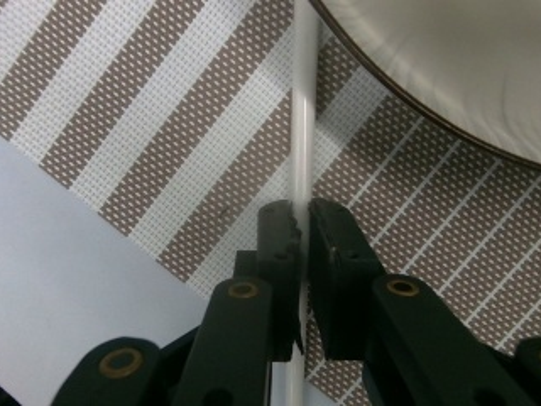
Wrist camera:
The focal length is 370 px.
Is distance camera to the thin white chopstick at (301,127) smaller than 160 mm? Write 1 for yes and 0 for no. 1
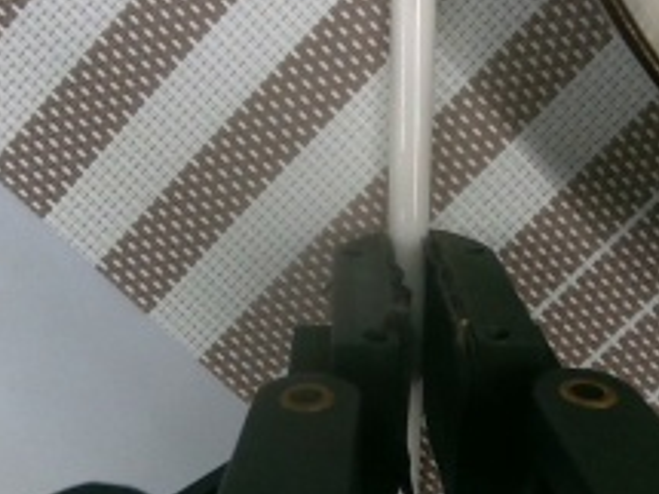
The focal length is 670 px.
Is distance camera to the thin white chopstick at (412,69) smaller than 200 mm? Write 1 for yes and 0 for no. 1
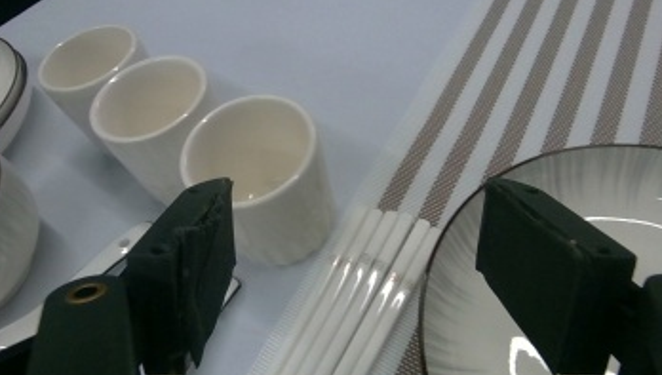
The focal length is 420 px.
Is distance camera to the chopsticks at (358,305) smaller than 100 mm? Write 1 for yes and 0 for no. 0
